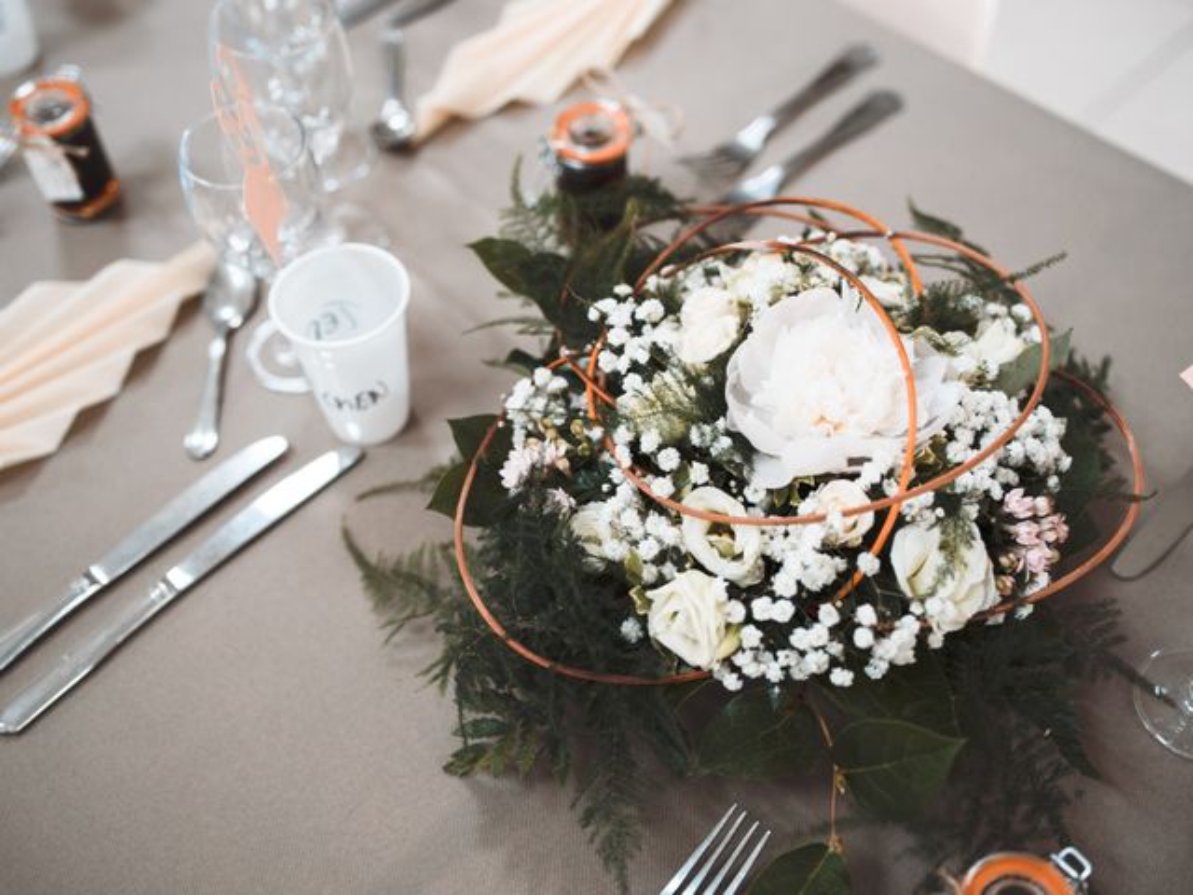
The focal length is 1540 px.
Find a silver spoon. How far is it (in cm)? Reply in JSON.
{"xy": [224, 321], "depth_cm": 83.7}
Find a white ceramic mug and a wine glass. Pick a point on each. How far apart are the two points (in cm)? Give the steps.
White ceramic mug: at (343, 338), depth ≈ 76.9 cm
Wine glass: at (228, 189), depth ≈ 76.3 cm
Difference in the image plane ≈ 9.2 cm
Depth difference = 76.9 - 76.3 = 0.6 cm
Straight-line distance = sqrt(difference in the image plane^2 + depth difference^2) = sqrt(9.2^2 + 0.6^2) = 9.2 cm
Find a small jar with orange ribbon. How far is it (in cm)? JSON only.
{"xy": [64, 146], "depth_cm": 84.5}
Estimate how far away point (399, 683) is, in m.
0.724
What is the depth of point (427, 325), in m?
0.843
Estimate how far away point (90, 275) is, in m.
0.861
